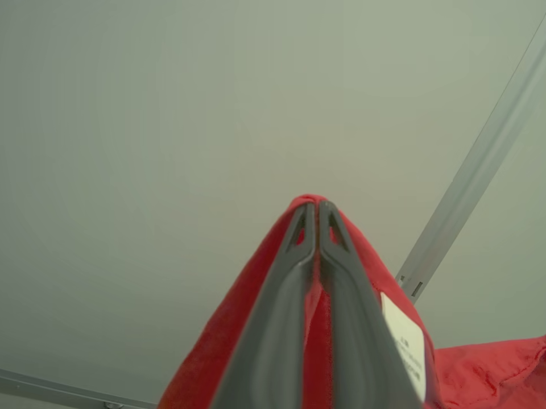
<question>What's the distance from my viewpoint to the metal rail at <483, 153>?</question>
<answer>Roughly 46.5 centimeters from the viewpoint.</answer>
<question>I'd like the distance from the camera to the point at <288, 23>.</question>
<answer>Roughly 39.5 centimeters from the viewpoint.</answer>
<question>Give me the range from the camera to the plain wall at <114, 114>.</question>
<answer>41.7 centimeters or so.</answer>
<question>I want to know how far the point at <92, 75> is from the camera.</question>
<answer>The point at <92, 75> sits about 40.2 centimeters away.</answer>
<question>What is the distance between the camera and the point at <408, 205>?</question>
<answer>It's roughly 47.9 centimeters from the lens.</answer>
